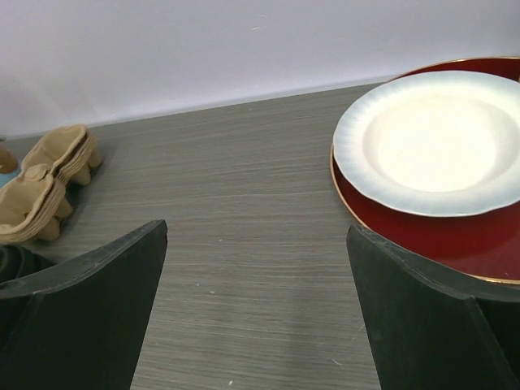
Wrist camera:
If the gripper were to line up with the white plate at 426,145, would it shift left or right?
right
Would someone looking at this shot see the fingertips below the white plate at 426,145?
yes
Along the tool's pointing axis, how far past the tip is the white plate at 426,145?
7.3 inches
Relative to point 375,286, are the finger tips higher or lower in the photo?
higher
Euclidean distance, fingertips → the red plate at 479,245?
9.2 inches
